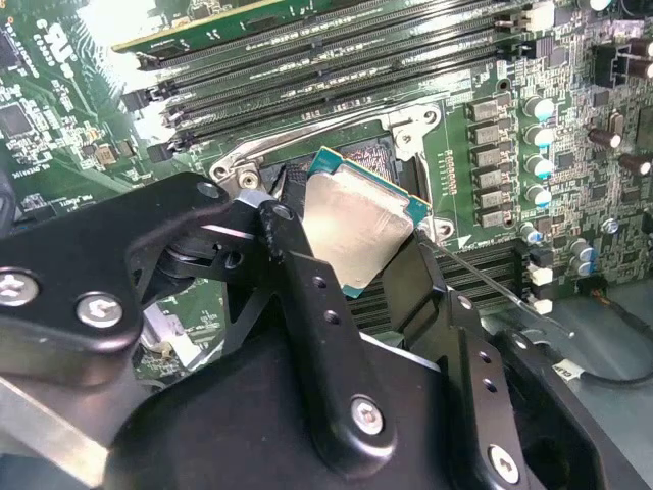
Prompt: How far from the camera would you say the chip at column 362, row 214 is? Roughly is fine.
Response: 14 centimetres

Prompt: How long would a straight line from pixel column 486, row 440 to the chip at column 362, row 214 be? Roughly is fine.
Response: 9 centimetres

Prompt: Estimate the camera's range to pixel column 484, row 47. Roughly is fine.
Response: 16 centimetres

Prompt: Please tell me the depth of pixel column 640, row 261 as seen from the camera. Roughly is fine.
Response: 21 centimetres

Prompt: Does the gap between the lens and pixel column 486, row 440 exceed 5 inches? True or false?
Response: False

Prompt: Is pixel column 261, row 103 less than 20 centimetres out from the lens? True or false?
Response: True

